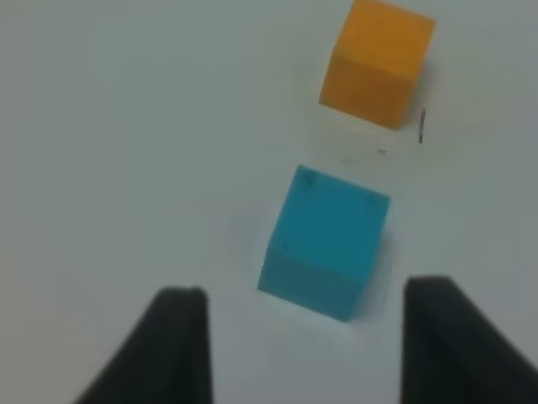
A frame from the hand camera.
Prompt: The blue cube at column 325, row 238 width? Tell me briefly.
Response: Around 4.2 cm across.

Prompt: how far is the orange cube at column 380, row 60 from the blue cube at column 325, row 238 in real life
Tell me briefly.
Response: Looks like 9.6 cm.

Prompt: How far off is the blue cube at column 325, row 238 from whoever took this picture? Tell me briefly.
Response: Around 36.1 cm.

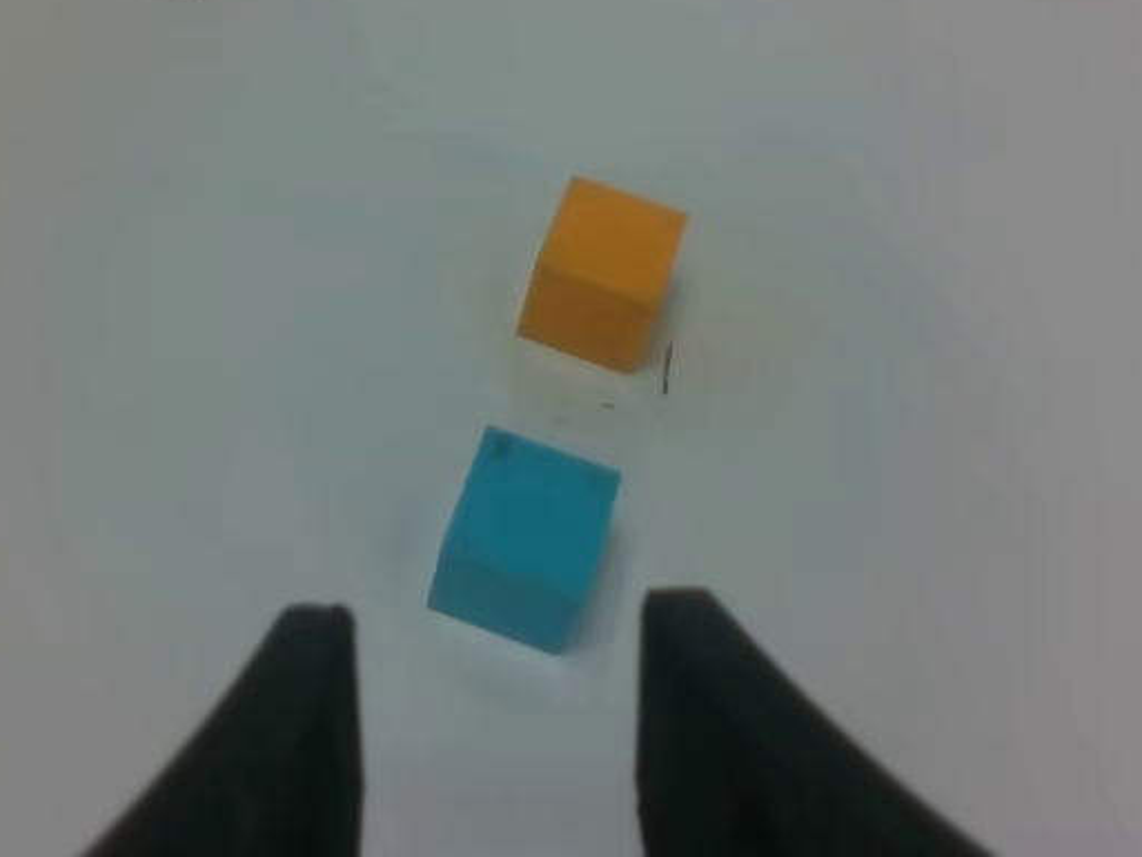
Prompt: The sky-blue cube at column 528, row 537 width? Tell me briefly.
Response: Around 4.1 cm across.

Prompt: how far is the orange cube at column 602, row 274 from the sky-blue cube at column 528, row 537 in real life
Tell me briefly.
Response: Looks like 9.6 cm.

Prompt: How far off is the sky-blue cube at column 528, row 537 from whoever took this picture? Tell me briefly.
Response: Around 36.0 cm.

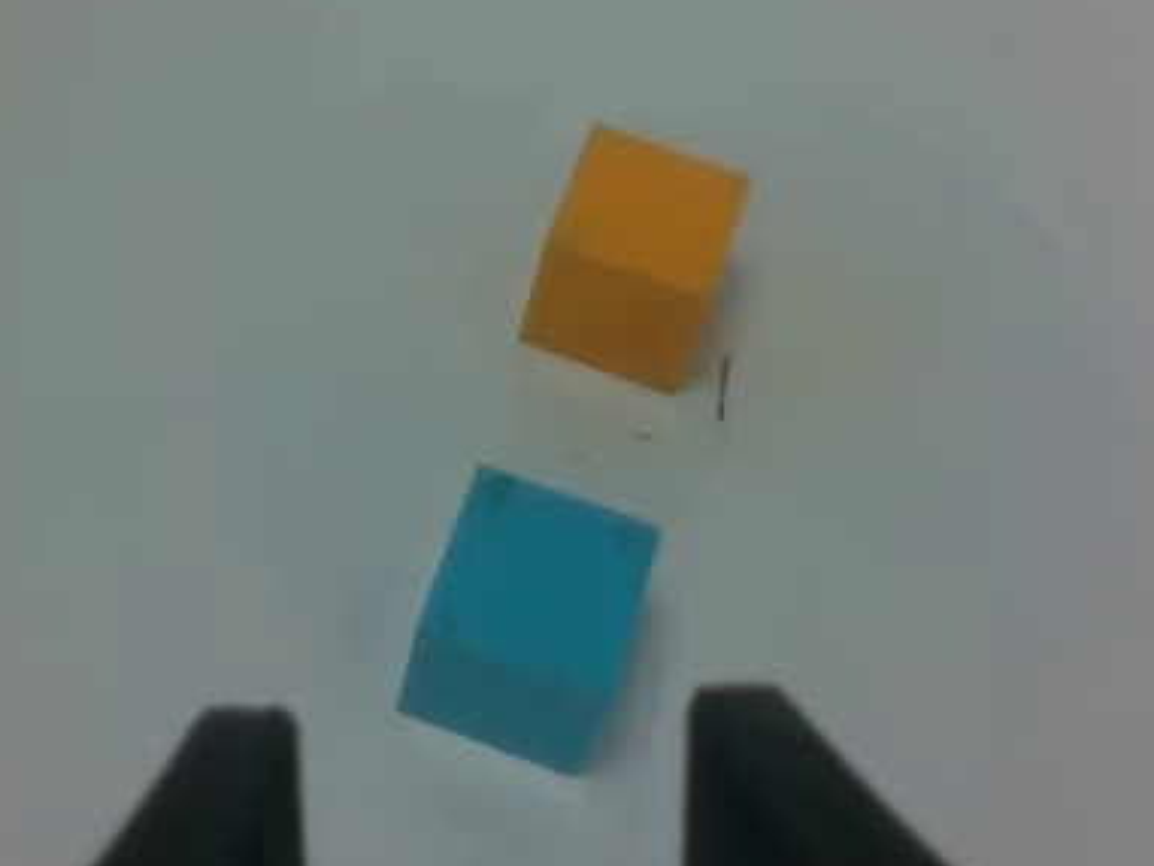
Prompt: The orange cube at column 637, row 252 width? Tell me briefly.
Response: Around 4.0 cm across.

Prompt: how far is the blue cube at column 531, row 613 from the orange cube at column 637, row 252 in real life
Tell me briefly.
Response: Looks like 9.7 cm.

Prompt: How far off is the orange cube at column 637, row 252 from whoever took this picture? Tell me briefly.
Response: Around 41.9 cm.

